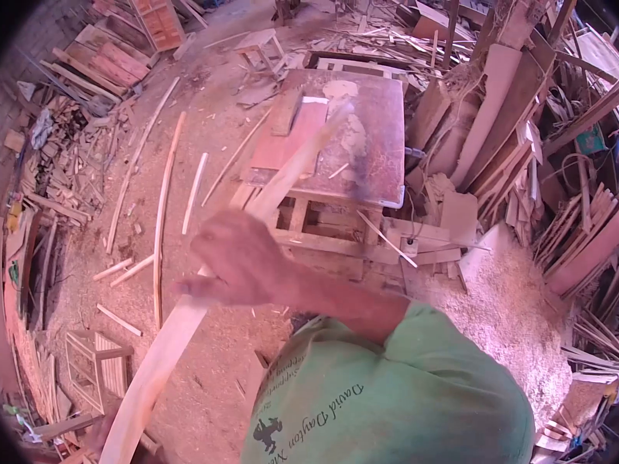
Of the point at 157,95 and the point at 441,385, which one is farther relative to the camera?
the point at 157,95

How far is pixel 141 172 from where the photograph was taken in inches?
71.09

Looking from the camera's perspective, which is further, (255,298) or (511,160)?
(511,160)

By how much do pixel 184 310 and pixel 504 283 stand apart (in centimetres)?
175.0

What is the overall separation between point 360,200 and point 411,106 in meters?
1.419

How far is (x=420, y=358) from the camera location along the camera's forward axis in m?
0.225

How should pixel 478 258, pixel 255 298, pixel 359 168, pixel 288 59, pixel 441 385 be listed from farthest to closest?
pixel 288 59
pixel 478 258
pixel 359 168
pixel 255 298
pixel 441 385

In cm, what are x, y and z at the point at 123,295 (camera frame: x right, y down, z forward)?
(-161.3, 52.9, 152.3)

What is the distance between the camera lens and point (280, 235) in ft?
2.799

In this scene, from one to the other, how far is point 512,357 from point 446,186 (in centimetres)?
113.5

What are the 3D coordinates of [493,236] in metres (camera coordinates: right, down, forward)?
(1.287, 0.022, 1.300)

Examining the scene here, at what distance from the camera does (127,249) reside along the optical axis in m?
1.650

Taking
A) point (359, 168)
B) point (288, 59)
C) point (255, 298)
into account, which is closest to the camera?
point (255, 298)

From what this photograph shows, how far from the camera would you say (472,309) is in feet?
3.846

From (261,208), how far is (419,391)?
0.989ft

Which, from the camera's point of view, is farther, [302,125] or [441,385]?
[302,125]

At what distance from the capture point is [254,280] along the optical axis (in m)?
0.260

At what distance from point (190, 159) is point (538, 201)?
9.378 ft

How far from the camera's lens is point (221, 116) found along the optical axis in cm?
189.2

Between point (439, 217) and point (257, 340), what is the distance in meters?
1.374

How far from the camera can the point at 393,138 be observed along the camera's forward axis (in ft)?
2.684

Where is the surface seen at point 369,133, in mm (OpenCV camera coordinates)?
(229, -382, 839)

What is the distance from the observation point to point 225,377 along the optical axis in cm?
135.0
